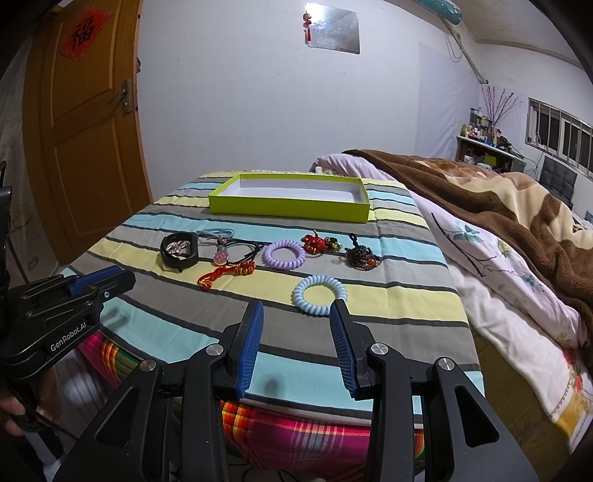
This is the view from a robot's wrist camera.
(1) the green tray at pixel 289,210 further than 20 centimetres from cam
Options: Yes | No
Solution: Yes
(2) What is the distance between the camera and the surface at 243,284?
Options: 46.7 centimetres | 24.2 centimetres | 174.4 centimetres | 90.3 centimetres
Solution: 24.2 centimetres
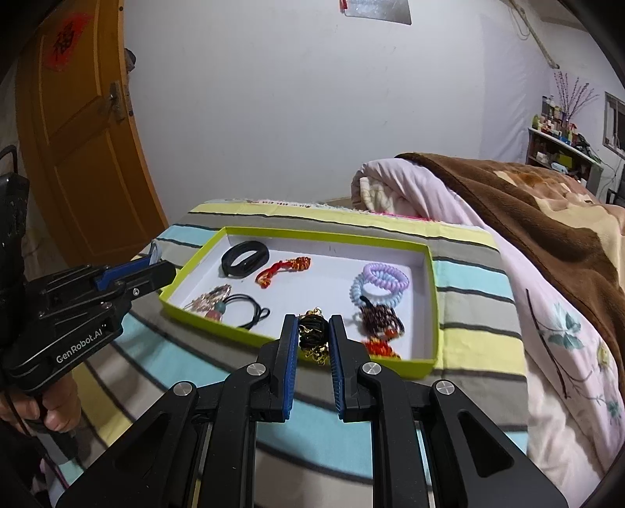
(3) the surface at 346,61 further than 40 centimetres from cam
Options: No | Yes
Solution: Yes
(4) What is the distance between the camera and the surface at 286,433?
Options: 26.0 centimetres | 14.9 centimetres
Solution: 14.9 centimetres
